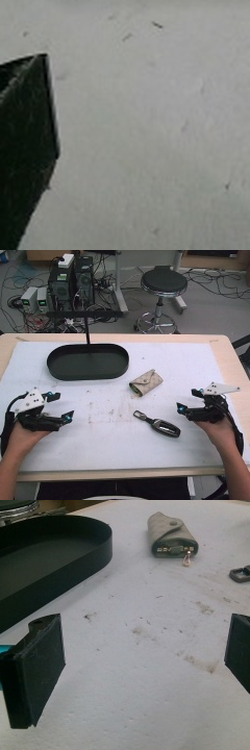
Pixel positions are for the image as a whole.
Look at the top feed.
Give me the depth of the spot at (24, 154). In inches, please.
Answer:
I'd say 3.8 inches.
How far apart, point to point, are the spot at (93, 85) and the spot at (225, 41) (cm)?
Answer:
~5.7 centimeters
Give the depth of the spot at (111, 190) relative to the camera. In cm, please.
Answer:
Around 15.9 centimeters.
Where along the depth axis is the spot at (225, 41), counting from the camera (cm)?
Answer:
About 19.2 centimeters.
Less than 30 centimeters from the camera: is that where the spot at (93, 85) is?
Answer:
Yes.
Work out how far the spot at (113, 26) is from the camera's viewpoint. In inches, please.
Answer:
I'd estimate 8.0 inches.
